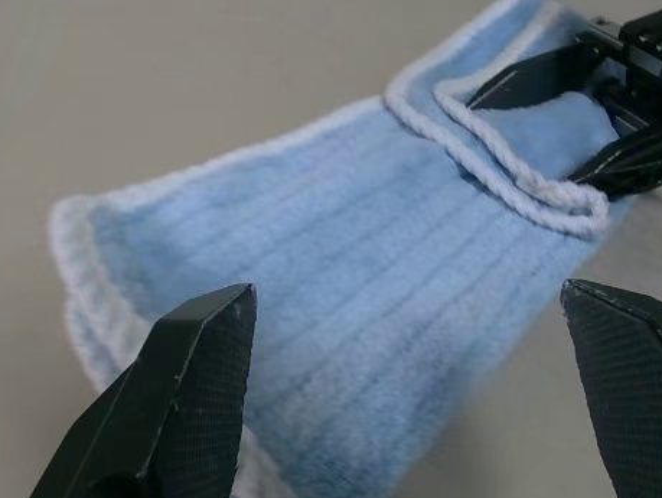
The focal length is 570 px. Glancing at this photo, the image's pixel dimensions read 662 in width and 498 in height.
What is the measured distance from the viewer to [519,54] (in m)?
0.276

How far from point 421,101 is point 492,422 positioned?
14.2 cm

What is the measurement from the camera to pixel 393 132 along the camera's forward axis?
0.725 feet

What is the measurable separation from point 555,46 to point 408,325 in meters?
0.194

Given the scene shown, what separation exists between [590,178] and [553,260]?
0.044 metres

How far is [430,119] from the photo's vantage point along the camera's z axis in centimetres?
22.9

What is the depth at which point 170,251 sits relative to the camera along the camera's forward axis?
153 mm

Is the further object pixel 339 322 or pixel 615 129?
pixel 615 129

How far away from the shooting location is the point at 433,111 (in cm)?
23.7

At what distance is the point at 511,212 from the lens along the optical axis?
0.207 m

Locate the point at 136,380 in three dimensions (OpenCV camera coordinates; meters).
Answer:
(-0.024, 0.016, 0.070)

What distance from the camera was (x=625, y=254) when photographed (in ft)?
0.696

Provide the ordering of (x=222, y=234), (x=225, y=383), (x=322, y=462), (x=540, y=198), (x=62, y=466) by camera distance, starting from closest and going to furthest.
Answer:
(x=62, y=466)
(x=225, y=383)
(x=322, y=462)
(x=222, y=234)
(x=540, y=198)

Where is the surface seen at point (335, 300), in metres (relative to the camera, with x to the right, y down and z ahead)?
(0.001, 0.014, 0.159)

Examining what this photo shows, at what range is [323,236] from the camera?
0.173m

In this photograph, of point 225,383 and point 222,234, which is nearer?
point 225,383

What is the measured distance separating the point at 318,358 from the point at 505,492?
0.183 feet

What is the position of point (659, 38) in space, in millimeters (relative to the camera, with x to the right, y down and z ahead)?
(144, -93, 242)

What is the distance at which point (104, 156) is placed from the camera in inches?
7.45

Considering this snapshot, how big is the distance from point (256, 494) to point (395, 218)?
105 mm

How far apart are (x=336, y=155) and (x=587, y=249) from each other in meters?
0.099

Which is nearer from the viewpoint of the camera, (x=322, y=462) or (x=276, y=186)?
(x=322, y=462)

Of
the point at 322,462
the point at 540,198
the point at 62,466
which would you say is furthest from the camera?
the point at 540,198
